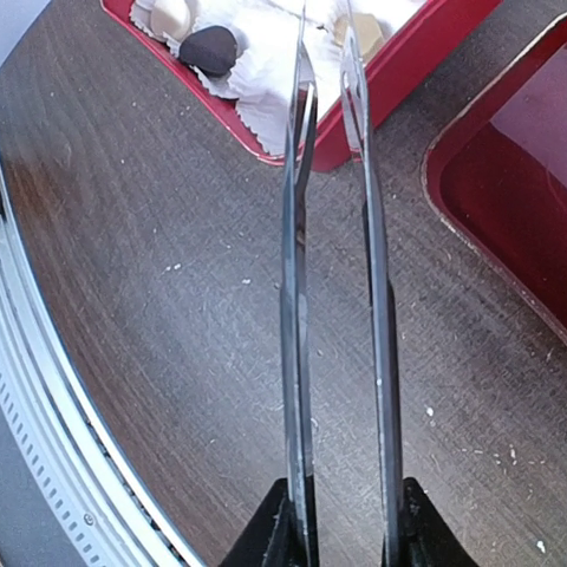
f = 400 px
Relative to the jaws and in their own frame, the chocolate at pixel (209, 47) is 7.6 centimetres to the left, 13.0 centimetres up and 16.6 centimetres forward.
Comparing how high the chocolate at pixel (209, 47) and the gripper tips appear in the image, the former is higher.
